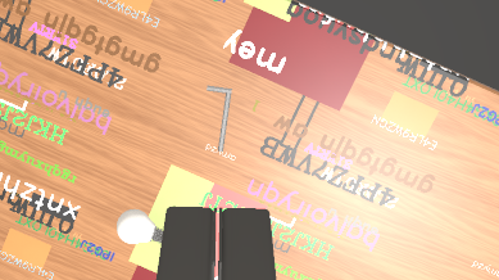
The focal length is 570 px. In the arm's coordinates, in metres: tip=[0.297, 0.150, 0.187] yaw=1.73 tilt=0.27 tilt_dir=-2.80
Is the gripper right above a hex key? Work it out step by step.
Hex key: pixel (225, 112)
Going straight down, the gripper lands at: (239, 62)
Offset right in the picture ≈ -0.009 m
Offset up in the picture ≈ -0.036 m
Picture right, in the arm's axes = (cos(yaw), sin(yaw)) = (cos(1.73), sin(1.73)) = (-0.159, 0.987)
Picture up, in the arm's axes = (-sin(yaw), cos(yaw)) = (-0.987, -0.159)
Move = offset right × picture right + offset up × picture up = -0.009 × (-0.159, 0.987) + (-0.036) × (-0.987, -0.159) = (0.037, -0.003) m
Goal = tip + move = (0.297, 0.150) + (0.037, -0.003) = (0.334, 0.147) m
Distance to move = √(0.037² + (-0.003)²) = 0.037 m
Lined up (within 0.02 m)? 0.037 ≥ 0.02, so no
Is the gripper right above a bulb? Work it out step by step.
Bulb: pixel (137, 227)
Going straight down, the gripper lands at: (239, 62)
Offset right in the picture ≈ -0.067 m
Offset up in the picture ≈ -0.117 m
Picture right, in the arm's axes = (cos(yaw), sin(yaw)) = (cos(1.73), sin(1.73)) = (-0.159, 0.987)
Picture up, in the arm's axes = (-sin(yaw), cos(yaw)) = (-0.987, -0.159)
Move = offset right × picture right + offset up × picture up = -0.067 × (-0.159, 0.987) + (-0.117) × (-0.987, -0.159) = (0.126, -0.048) m
Goal = tip + move = (0.297, 0.150) + (0.126, -0.048) = (0.423, 0.102) m
Distance to move = √(0.126² + (-0.048)²) = 0.135 m
Lined up (within 0.02 m)? 0.135 ≥ 0.02, so no
